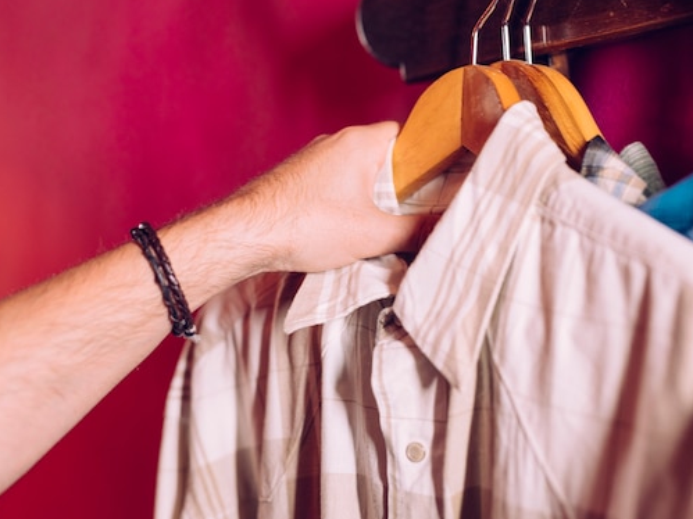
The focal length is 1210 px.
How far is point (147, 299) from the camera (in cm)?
75.0
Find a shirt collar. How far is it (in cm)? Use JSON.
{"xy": [449, 249], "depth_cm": 68.5}
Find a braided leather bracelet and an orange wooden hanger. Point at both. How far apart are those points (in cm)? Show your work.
Braided leather bracelet: pixel (165, 282), depth ≈ 75.0 cm
Orange wooden hanger: pixel (449, 124), depth ≈ 71.2 cm
Offset across the image ≈ 19.8 cm
Depth offset = 75.0 - 71.2 = 3.8 cm
Total distance = √(offset across the image² + depth offset²) = √(19.8² + 3.8²) = 20.2 cm
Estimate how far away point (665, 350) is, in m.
0.58
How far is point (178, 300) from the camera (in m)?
0.75
